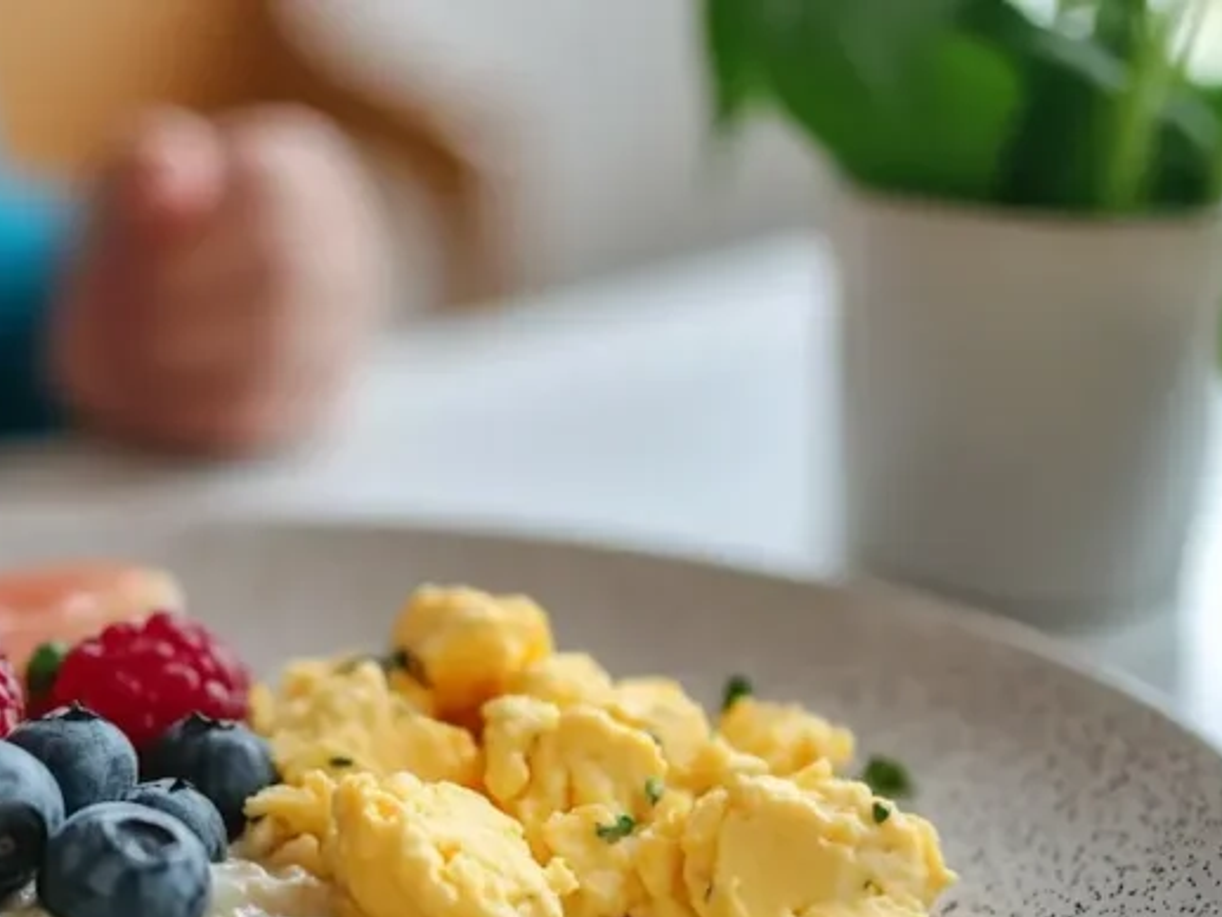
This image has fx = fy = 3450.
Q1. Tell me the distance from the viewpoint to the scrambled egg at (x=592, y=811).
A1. 31.3 centimetres

